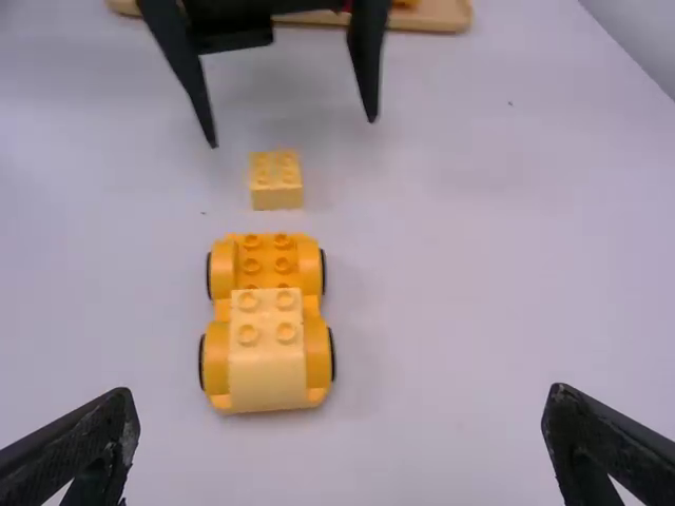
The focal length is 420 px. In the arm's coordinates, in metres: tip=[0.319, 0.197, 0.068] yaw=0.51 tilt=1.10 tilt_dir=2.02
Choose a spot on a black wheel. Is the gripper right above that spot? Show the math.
Black wheel: at (200, 376)
Going straight down, the gripper lands at: (314, 484)
Error right in the picture ≈ -0.053 m
Error up in the picture ≈ 0.040 m
Picture right, in the arm's axes = (cos(yaw), sin(yaw)) = (cos(0.51), sin(0.51)) = (0.873, 0.488)
Picture up, in the arm's axes = (-sin(yaw), cos(yaw)) = (-0.488, 0.873)
Move = error right × picture right + error up × picture up = -0.053 × (0.873, 0.488) + 0.040 × (-0.488, 0.873) = (-0.066, 0.009) m
Target = tip + move = (0.319, 0.197) + (-0.066, 0.009) = (0.253, 0.206) m
Distance to move = √((-0.066)² + 0.009²) = 0.067 m
Lined up (within 0.02 m)? 0.067 ≥ 0.02, so no
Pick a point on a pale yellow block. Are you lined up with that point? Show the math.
Pale yellow block: at (268, 366)
Going straight down, the gripper lands at: (314, 484)
Error right in the picture ≈ -0.022 m
Error up in the picture ≈ 0.038 m
Picture right, in the arm's axes = (cos(yaw), sin(yaw)) = (cos(0.51), sin(0.51)) = (0.873, 0.488)
Picture up, in the arm's axes = (-sin(yaw), cos(yaw)) = (-0.488, 0.873)
Move = error right × picture right + error up × picture up = -0.022 × (0.873, 0.488) + 0.038 × (-0.488, 0.873) = (-0.038, 0.022) m
Target = tip + move = (0.319, 0.197) + (-0.038, 0.022) = (0.281, 0.219) m
Distance to move = √((-0.038)² + 0.022²) = 0.044 m
Lined up (within 0.02 m)? 0.044 ≥ 0.02, so no
